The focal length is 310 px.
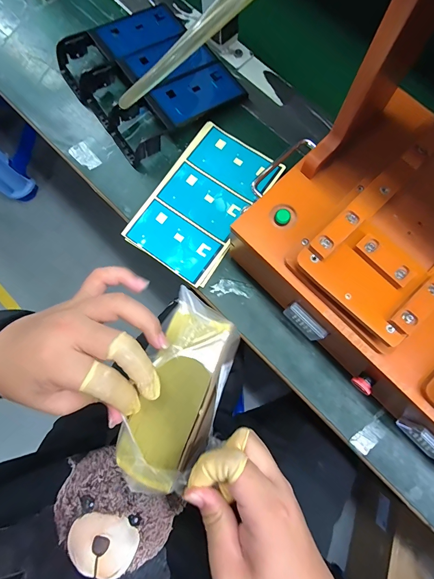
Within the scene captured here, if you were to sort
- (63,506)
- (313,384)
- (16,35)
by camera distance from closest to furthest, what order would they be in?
(63,506) → (313,384) → (16,35)

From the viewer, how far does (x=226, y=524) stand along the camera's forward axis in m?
0.22

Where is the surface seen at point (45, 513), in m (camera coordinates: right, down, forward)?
(-0.136, 0.178, 0.249)

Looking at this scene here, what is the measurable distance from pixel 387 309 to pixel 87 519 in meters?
0.32

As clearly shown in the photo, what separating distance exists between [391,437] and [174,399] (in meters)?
0.31

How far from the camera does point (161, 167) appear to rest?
50.2 cm

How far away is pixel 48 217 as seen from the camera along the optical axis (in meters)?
1.48

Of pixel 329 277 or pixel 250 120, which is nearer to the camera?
pixel 329 277

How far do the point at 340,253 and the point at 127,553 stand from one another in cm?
32.1

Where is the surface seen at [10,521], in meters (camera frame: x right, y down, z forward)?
(-0.150, 0.169, 0.228)

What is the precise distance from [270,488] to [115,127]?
0.52m

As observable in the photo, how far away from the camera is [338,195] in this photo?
33.6 cm

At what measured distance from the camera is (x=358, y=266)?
290 mm

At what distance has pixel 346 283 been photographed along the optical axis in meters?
0.29

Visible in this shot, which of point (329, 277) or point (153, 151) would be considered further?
point (153, 151)

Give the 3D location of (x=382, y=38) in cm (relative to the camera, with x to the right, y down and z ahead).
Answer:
(11.7, -17.8, 22.2)

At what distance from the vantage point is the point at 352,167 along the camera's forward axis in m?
0.35

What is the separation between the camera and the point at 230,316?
44.8 centimetres

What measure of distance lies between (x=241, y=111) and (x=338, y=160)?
0.24 m

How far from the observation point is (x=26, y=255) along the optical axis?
1588 mm

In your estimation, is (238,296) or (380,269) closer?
(380,269)

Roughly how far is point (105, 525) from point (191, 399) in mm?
137

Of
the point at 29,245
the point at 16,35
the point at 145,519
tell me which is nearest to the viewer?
the point at 145,519
